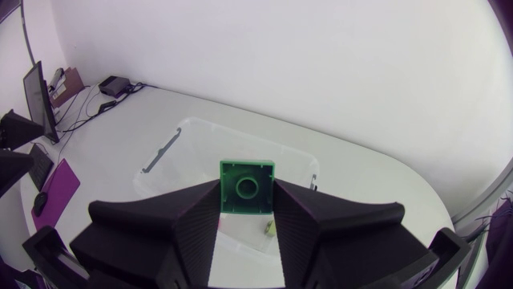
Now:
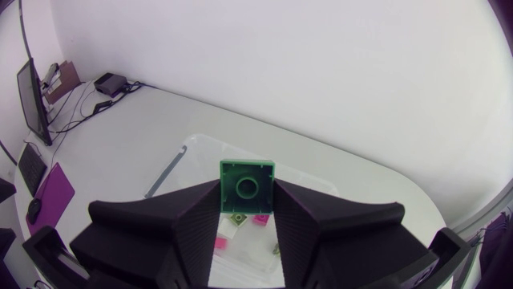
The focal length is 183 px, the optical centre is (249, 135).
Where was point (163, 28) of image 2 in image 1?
[162, 31]
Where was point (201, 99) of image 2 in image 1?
[200, 95]
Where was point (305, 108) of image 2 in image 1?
[296, 98]
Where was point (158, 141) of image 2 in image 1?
[159, 134]
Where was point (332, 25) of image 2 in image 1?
[313, 16]
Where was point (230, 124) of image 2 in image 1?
[226, 116]
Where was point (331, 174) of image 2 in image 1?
[324, 160]
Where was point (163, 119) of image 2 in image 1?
[165, 114]
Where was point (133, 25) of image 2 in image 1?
[134, 29]
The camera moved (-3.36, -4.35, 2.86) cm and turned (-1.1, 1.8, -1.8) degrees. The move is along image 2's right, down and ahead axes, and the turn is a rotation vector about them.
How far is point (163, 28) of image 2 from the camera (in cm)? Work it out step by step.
In image 1: (162, 31)
Lens distortion: too large to triangulate
Estimated depth ≈ 51.9 cm
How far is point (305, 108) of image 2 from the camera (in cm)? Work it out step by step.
In image 1: (296, 98)
Lens distortion: small
Corrected for the turn = (296, 98) rotated by (1.1, -1.8, 1.8) degrees = (291, 96)
Shift in x = 291 − 305 = -14 px
Pixels from centre = 291 − 249 = 42 px
Depth = (focal length × move right − pixels from centre × move ahead) / shift = (183 × (-3.36) − 42 × 2.86) / (-14) = (-614.88 − 120.12) / (-14) = -735 / (-14) = 52.5 cm
